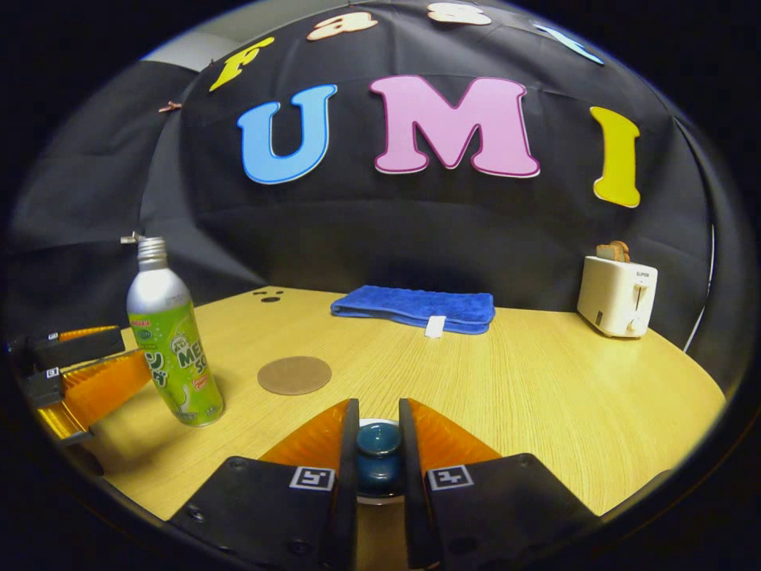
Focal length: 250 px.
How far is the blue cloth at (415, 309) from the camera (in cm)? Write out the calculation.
Physical size ≈ 37.7 cm
Edge pixels: (332, 304), (494, 314)
Size in the image = sqrt((494 - 332)^2 + (314 - 304)^2) = 162 px
Depth = focal length * physical size / size in the image = 250 * 37.7 / 162 = 58.2 cm
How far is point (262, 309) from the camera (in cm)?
62.5
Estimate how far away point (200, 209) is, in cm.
71.5
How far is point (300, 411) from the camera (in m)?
0.23
